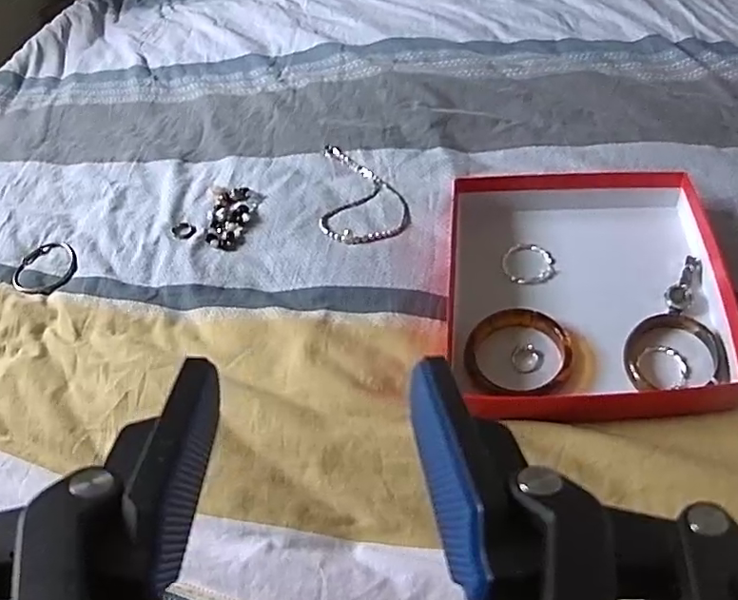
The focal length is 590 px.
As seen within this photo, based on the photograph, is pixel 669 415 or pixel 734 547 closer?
pixel 734 547

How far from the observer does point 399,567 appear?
31.3 cm

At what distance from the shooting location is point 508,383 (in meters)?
0.389

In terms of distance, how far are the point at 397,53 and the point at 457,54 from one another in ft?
0.267

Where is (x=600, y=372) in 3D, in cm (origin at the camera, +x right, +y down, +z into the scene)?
(16.0, 5.3, 38.1)

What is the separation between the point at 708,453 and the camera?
31.8cm

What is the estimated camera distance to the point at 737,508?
0.288 meters

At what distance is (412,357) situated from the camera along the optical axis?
1.334 ft

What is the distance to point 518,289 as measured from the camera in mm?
438

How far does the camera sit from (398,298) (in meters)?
0.441

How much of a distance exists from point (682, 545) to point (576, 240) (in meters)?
0.418

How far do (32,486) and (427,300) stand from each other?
328 millimetres

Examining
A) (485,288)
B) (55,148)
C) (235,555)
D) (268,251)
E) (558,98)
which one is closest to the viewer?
(235,555)

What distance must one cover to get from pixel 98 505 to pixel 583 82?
0.673 m

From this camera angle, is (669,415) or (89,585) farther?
(669,415)

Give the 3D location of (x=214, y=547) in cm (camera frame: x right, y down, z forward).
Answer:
(-9.0, 15.4, 32.6)

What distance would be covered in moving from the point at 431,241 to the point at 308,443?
20.2 cm

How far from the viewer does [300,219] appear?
518 millimetres

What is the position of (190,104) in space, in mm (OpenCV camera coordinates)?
(-237, -258, 718)

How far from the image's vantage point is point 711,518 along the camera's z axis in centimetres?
7.4

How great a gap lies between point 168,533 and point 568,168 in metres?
0.507

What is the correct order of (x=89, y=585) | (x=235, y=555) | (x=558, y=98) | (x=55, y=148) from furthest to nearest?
(x=55, y=148) > (x=558, y=98) > (x=235, y=555) > (x=89, y=585)

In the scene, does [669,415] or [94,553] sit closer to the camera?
[94,553]
